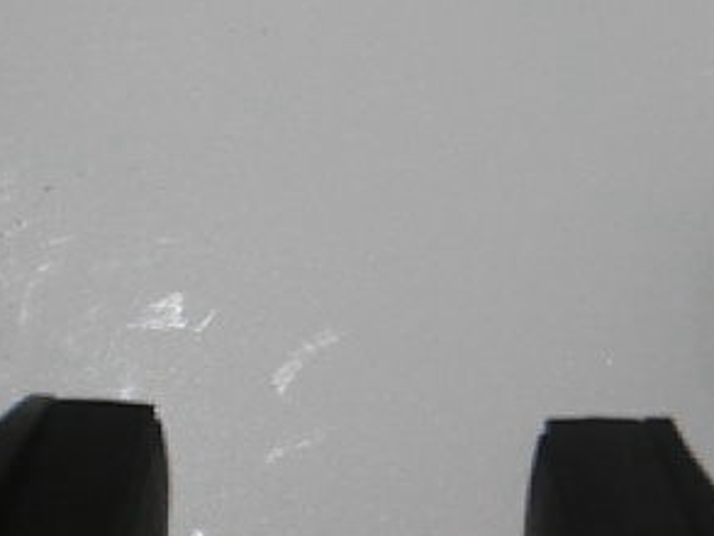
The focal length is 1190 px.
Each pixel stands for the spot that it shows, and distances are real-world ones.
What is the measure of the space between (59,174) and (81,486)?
34.4cm

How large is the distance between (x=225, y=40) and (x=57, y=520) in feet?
1.316

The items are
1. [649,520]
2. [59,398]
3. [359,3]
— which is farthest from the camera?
[359,3]

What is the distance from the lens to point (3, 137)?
1.447 ft

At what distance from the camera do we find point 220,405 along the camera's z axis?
0.369 meters

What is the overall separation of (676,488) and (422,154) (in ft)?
1.133

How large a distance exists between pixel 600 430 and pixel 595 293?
297 millimetres

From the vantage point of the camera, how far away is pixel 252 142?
44.2cm

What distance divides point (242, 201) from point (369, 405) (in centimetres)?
9.6

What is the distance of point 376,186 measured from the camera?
0.430 meters

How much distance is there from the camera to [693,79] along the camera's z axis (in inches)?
18.60

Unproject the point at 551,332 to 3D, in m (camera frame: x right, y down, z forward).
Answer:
(0.063, 0.021, 0.389)

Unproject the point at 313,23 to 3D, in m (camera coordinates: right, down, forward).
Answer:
(-0.018, -0.101, 0.488)

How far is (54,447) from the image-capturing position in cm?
10.5

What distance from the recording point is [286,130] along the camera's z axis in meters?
0.448

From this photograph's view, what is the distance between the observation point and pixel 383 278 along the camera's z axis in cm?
40.2

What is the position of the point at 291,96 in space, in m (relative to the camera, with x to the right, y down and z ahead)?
(-0.025, -0.067, 0.460)

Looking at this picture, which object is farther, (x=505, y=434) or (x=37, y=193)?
(x=37, y=193)

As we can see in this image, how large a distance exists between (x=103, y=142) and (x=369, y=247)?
0.109m

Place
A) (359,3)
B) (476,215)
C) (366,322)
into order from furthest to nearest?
(359,3) > (476,215) > (366,322)

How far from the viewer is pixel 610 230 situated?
41.9cm

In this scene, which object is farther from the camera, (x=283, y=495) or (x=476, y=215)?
(x=476, y=215)

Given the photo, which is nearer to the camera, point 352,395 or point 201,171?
point 352,395
